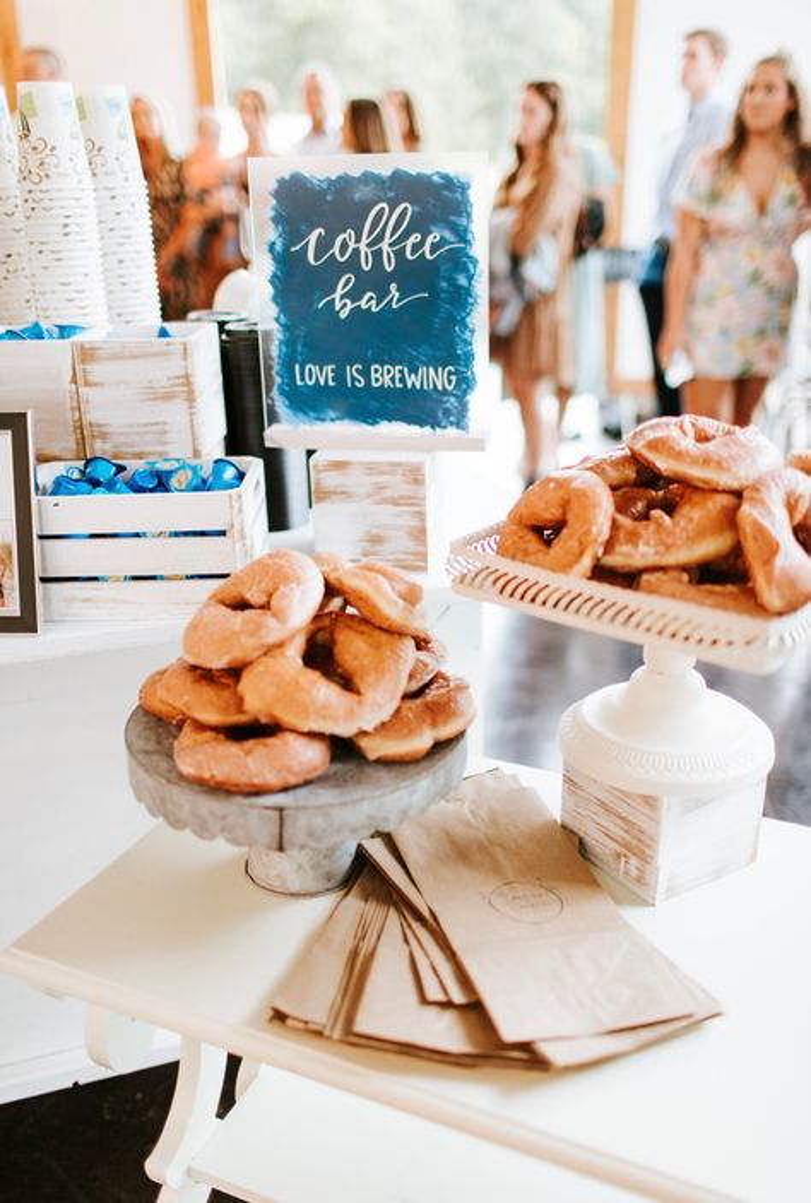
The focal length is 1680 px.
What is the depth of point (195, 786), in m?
1.113
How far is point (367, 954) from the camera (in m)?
1.154
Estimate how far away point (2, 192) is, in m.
1.594
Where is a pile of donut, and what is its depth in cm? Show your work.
Position in the image: (307, 673)
Endpoints: (142, 707), (440, 649)
Size in pixels = sqrt((440 - 142)^2 + (707 - 649)^2) = 304 px
Real size ≈ 20.8 cm
Distance = focal length * real size / size in pixels = 1680 * 20.8 / 304 = 114.9 cm
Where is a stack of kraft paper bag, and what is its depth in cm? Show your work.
Position in the image: (485, 945)
Endpoints: (324, 928), (717, 1003)
Size in pixels = sqrt((717 - 324)^2 + (1003 - 928)^2) = 400 px
Real size ≈ 27.2 cm
Distance = focal length * real size / size in pixels = 1680 * 27.2 / 400 = 114.2 cm
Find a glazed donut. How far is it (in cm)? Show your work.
Position in the image: (336, 690)
Endpoints: (243, 699), (413, 659)
Size in pixels = sqrt((413 - 243)^2 + (699 - 659)^2) = 175 px
Real size ≈ 11.8 cm
Distance = focal length * real size / size in pixels = 1680 * 11.8 / 175 = 113.3 cm
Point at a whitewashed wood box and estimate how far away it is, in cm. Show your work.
Position in the image: (144, 546)
Endpoints: (40, 568), (266, 522)
Size in pixels = sqrt((266 - 40)^2 + (568 - 522)^2) = 231 px
Real size ≈ 19.5 cm
Distance = focal length * real size / size in pixels = 1680 * 19.5 / 231 = 141.8 cm
